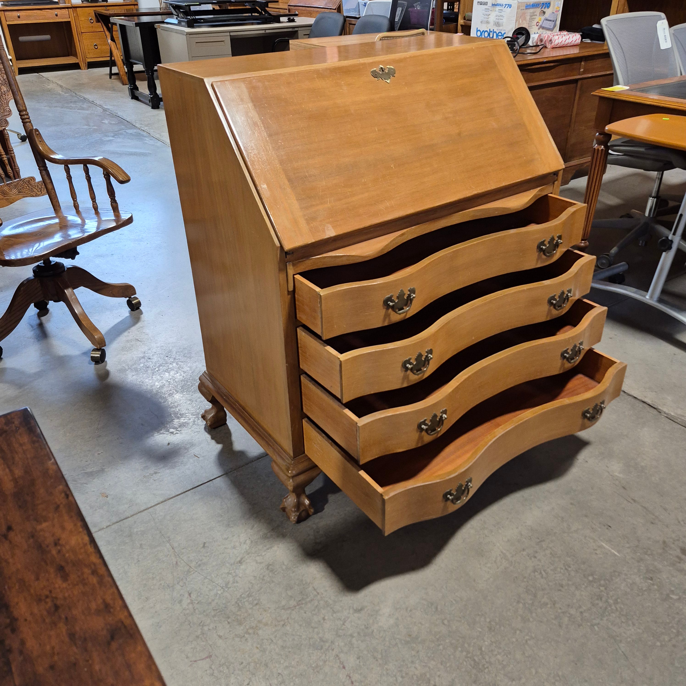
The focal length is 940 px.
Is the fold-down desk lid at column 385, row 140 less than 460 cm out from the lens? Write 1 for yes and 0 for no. 1
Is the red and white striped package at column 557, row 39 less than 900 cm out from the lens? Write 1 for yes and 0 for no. 1
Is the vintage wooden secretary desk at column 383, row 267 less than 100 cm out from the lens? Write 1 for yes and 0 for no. 0
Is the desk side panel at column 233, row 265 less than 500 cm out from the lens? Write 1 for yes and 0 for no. 1
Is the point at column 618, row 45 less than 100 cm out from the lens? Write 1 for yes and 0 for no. 0
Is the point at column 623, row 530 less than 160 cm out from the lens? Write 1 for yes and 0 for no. 0
